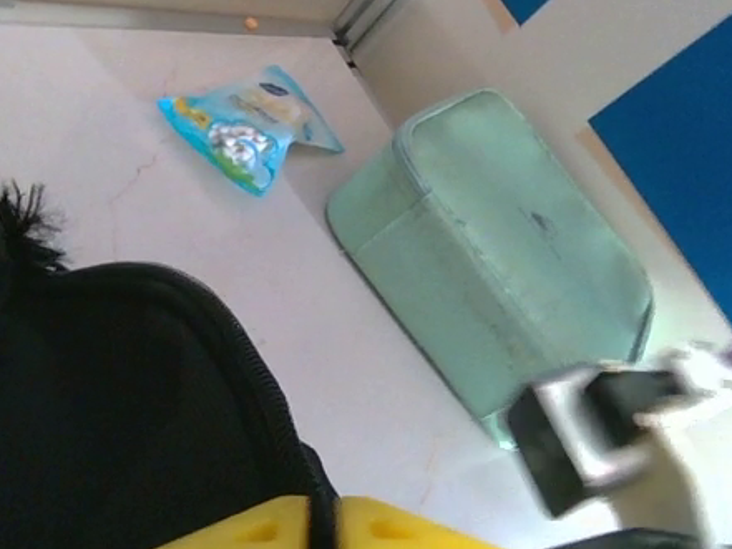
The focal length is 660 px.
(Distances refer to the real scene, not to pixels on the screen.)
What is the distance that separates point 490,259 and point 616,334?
14.1 cm

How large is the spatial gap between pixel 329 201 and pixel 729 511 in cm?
48.3

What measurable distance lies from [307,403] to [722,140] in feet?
1.383

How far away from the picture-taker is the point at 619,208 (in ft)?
2.053

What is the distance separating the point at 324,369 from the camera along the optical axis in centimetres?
42.4

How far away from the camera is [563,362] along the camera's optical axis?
450mm

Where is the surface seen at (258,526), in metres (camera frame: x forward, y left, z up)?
(0.080, 0.013, -0.031)

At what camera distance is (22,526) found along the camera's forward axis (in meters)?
0.210

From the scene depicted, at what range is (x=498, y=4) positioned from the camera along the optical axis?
64.1cm

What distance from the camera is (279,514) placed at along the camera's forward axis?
8.2 cm

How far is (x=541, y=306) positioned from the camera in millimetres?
465

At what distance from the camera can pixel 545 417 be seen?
0.213 m

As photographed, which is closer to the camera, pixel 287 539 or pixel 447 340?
pixel 287 539

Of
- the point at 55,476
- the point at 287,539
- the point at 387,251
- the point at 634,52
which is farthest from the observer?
the point at 634,52

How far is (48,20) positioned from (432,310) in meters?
0.332

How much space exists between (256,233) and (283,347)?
8.6 cm

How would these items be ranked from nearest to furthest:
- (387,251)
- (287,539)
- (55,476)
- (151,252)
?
(287,539) < (55,476) < (151,252) < (387,251)

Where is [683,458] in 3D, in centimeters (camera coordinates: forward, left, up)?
(19.5, -9.1, -5.3)

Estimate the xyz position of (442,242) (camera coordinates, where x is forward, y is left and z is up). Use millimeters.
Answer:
(454, -51, 21)

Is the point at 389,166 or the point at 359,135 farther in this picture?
the point at 359,135

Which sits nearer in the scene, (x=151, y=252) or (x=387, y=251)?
(x=151, y=252)

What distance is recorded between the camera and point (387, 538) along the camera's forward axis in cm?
7.7

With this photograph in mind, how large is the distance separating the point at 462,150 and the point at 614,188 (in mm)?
199
